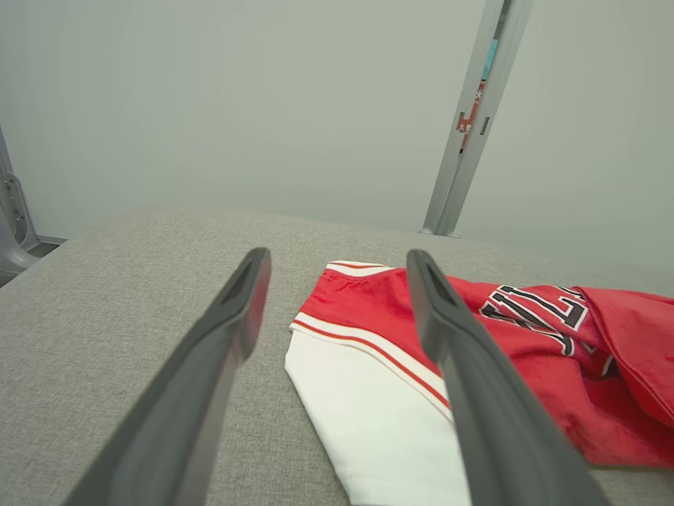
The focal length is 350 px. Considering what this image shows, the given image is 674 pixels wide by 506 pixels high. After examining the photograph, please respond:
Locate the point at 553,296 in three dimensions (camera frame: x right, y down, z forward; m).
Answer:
(0.166, 0.033, 0.265)

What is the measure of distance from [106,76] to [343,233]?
1.975ft

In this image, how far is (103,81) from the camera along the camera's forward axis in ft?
2.116

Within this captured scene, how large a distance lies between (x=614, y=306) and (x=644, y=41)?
65.4cm

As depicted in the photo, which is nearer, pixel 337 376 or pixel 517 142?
pixel 337 376

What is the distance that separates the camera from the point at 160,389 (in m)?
0.063

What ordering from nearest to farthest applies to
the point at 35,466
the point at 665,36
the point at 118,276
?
the point at 35,466 < the point at 118,276 < the point at 665,36

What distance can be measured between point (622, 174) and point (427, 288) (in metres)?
0.876

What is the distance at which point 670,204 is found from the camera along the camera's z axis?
0.749m

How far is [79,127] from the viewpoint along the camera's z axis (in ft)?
2.264

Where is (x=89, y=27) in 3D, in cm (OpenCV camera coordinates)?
(-46.4, -42.3, 59.7)

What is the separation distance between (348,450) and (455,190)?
0.659 metres

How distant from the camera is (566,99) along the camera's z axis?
0.649 m

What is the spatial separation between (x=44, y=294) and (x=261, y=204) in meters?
0.515

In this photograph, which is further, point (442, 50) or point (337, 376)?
point (442, 50)

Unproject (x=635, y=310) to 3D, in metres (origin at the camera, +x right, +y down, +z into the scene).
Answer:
(0.214, 0.041, 0.245)

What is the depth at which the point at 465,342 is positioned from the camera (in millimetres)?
74

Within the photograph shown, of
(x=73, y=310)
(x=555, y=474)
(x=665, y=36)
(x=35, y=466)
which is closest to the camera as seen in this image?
(x=555, y=474)

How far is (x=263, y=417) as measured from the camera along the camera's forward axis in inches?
8.36

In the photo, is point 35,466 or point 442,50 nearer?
point 35,466

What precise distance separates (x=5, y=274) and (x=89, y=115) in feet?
1.316

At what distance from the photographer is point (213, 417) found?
0.218 feet

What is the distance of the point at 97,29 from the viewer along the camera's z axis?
0.599m
